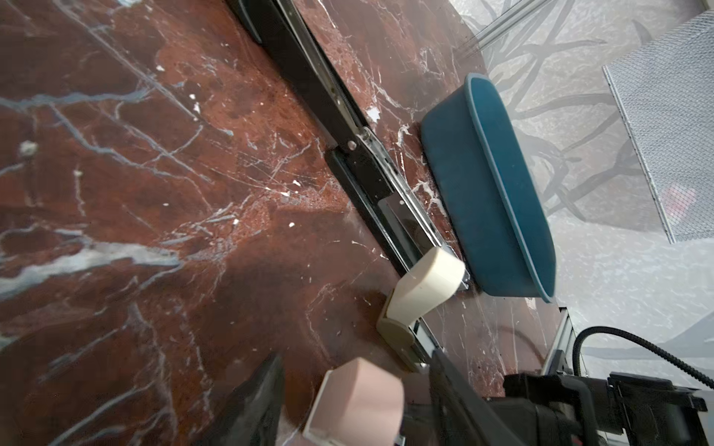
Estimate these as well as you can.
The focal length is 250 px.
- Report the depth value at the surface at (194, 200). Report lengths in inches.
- 4.5 inches
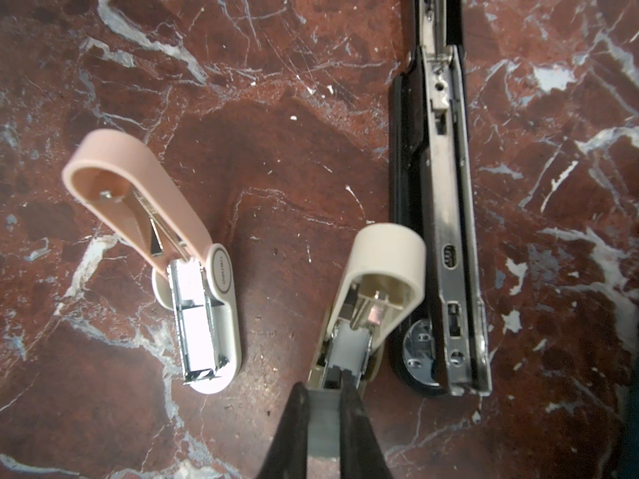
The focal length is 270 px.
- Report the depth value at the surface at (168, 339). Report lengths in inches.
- 5.6 inches
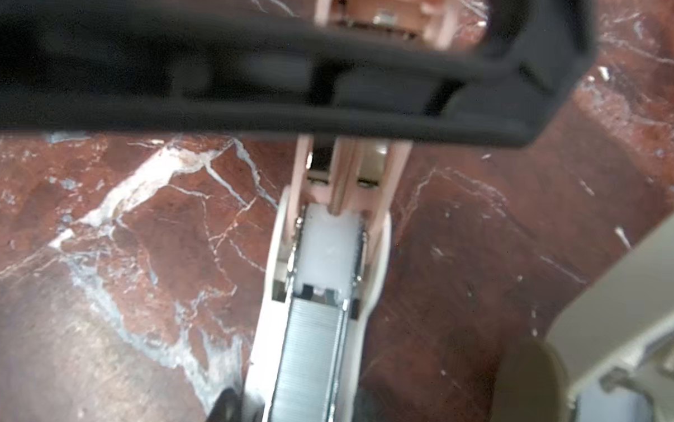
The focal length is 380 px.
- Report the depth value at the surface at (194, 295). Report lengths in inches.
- 4.1 inches
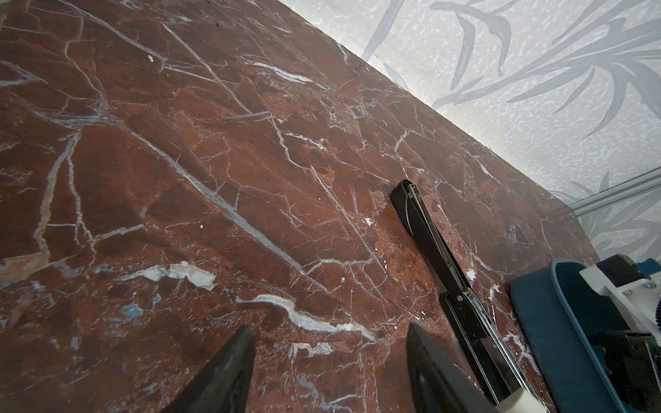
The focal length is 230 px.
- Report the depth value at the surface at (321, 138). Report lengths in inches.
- 12.0 inches
